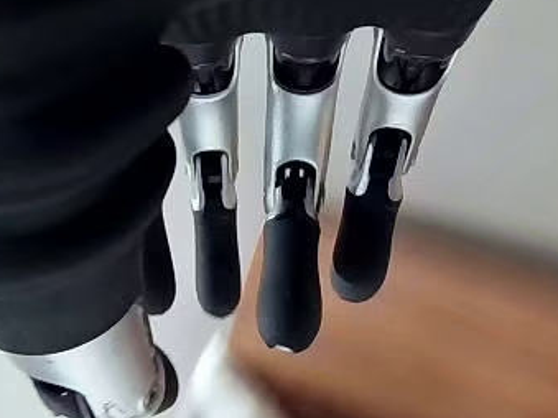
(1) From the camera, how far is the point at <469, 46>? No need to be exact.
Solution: 0.32 meters.
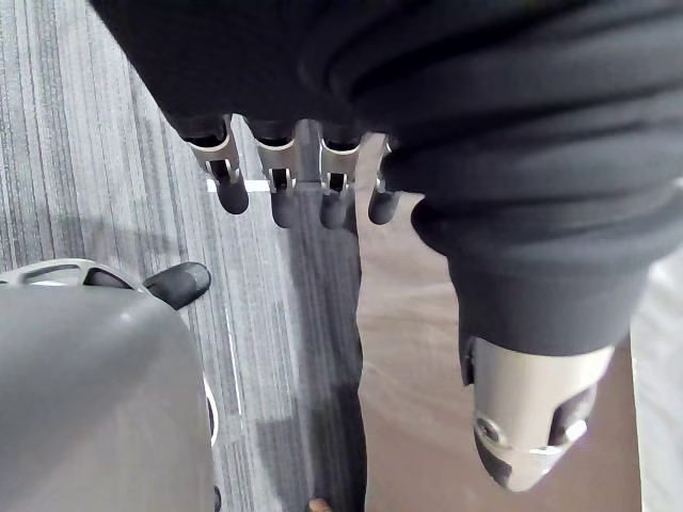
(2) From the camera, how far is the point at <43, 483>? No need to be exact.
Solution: 0.12 meters.
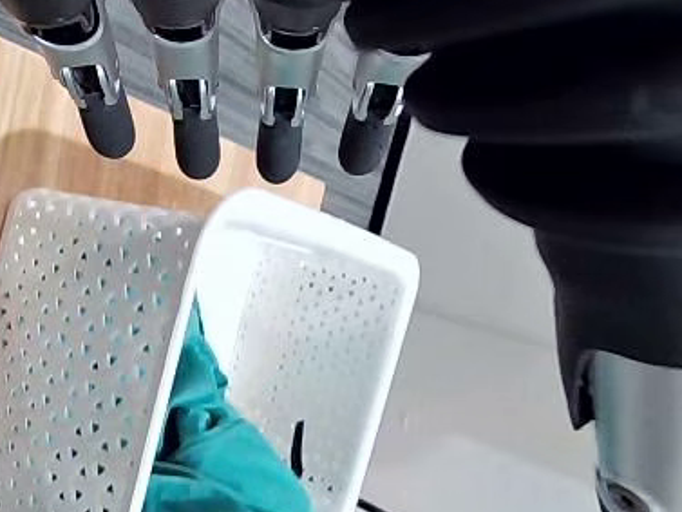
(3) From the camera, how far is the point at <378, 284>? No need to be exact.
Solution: 0.43 meters.
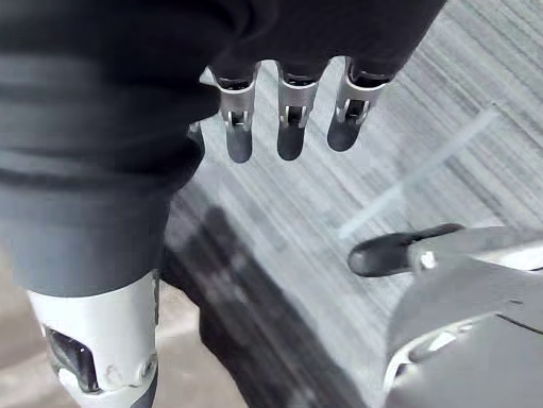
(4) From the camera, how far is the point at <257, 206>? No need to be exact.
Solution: 0.63 meters.
